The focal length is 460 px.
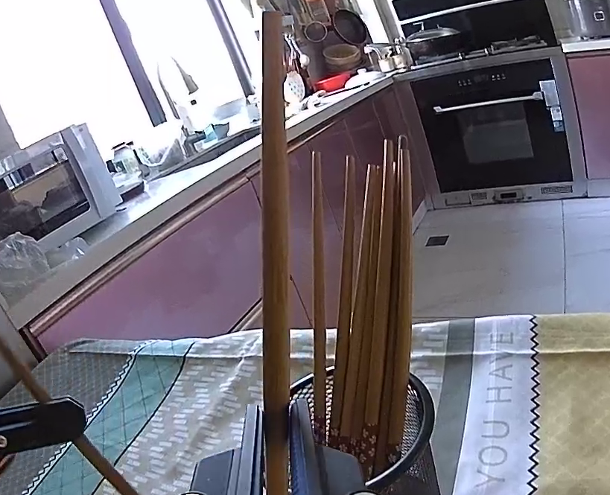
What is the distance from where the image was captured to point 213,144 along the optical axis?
1726 millimetres

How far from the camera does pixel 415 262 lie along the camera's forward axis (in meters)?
2.053

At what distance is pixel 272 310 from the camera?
0.109 meters

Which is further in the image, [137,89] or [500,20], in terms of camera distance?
[500,20]

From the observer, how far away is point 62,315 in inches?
29.11

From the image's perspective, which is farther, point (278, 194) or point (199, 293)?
point (199, 293)

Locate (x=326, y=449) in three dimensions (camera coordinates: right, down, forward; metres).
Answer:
(0.005, 0.045, 0.095)

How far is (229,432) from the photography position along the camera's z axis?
1.169 feet

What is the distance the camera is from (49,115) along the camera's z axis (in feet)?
4.616

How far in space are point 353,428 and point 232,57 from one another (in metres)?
2.444

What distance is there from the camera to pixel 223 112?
1959 millimetres

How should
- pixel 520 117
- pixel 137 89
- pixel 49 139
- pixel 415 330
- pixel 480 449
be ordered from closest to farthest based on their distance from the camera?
pixel 480 449
pixel 415 330
pixel 49 139
pixel 137 89
pixel 520 117

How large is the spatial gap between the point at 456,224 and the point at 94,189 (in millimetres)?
1803

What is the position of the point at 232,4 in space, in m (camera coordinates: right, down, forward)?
(-0.362, -1.333, 2.213)

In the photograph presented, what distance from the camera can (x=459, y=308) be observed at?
162.8 centimetres

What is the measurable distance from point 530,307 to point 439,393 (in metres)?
1.364

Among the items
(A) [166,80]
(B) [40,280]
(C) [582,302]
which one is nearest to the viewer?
(B) [40,280]

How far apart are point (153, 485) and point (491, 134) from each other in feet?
7.416

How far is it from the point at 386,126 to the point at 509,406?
1973 millimetres

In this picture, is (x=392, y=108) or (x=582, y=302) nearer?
(x=582, y=302)

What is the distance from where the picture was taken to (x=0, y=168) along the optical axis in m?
0.814

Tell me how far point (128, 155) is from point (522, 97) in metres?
1.784

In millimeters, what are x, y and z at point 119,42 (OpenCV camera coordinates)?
(-758, -896, 1692)
